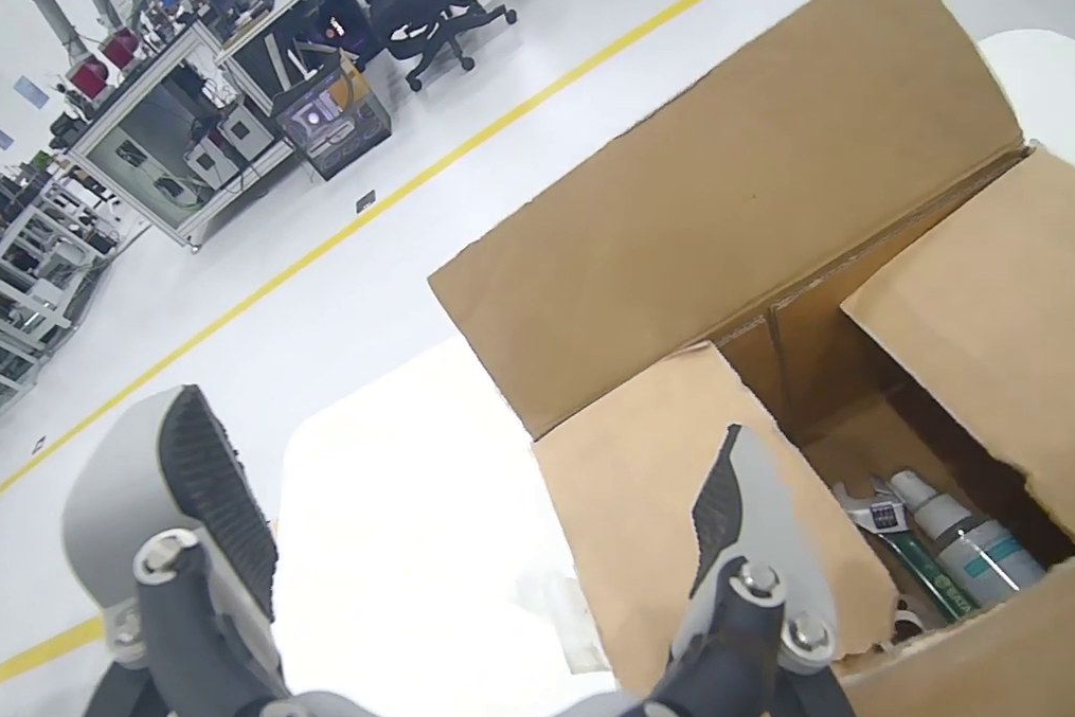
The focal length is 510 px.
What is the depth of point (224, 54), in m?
2.477
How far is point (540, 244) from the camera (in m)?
0.302
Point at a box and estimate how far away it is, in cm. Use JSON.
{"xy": [834, 249], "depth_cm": 28.0}
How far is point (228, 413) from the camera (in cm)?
210.7
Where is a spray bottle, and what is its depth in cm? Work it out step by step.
Location: (980, 552)
Edge pixels: (938, 555), (979, 514)
Size in pixels = sqrt((979 - 938)^2 + (555 - 514)^2) = 58 px
Real size: about 3.4 cm
Distance from the camera = focal length * real size / size in pixels = 510 * 3.4 / 58 = 29.9 cm
